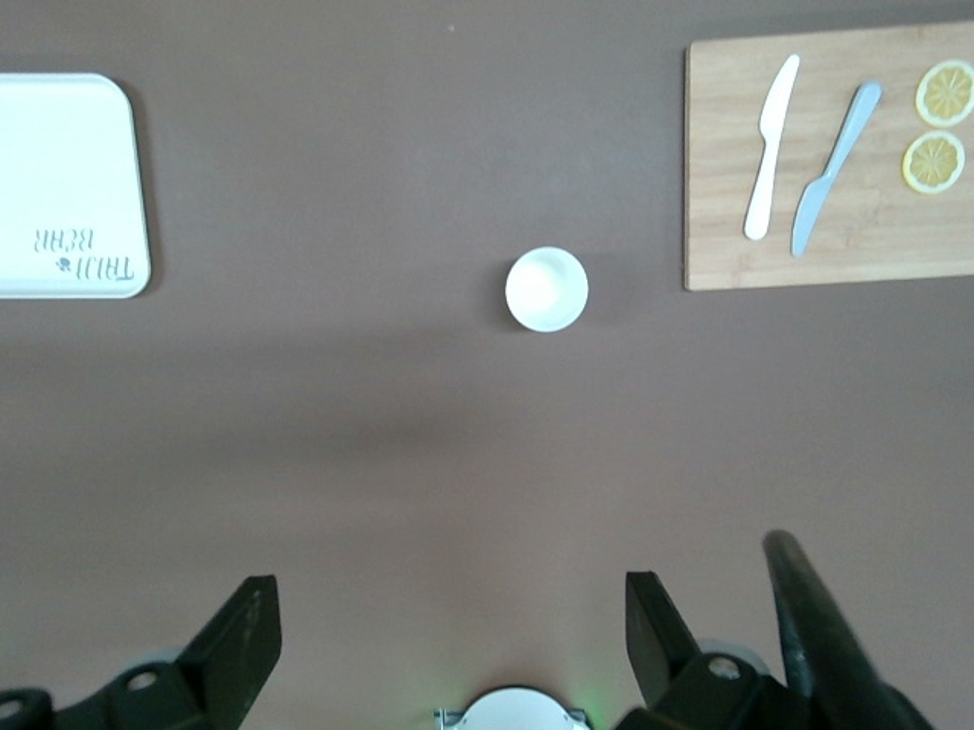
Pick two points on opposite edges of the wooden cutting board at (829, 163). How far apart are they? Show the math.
Physical size ≈ 24.0 cm
Endpoints: (822, 32), (836, 281)
Size in pixels = sqrt((836 - 822)^2 + (281 - 32)^2) = 249 px
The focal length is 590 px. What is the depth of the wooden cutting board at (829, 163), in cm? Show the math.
Distance from the camera = focal length * physical size / size in pixels = 590 * 24.0 / 249 = 56.9 cm
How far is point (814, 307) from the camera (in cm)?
62.4
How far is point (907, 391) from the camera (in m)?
0.641
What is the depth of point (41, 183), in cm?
60.3
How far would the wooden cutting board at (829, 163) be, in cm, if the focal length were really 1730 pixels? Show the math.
Distance from the camera = focal length * physical size / size in pixels = 1730 * 24.0 / 249 = 166.7 cm
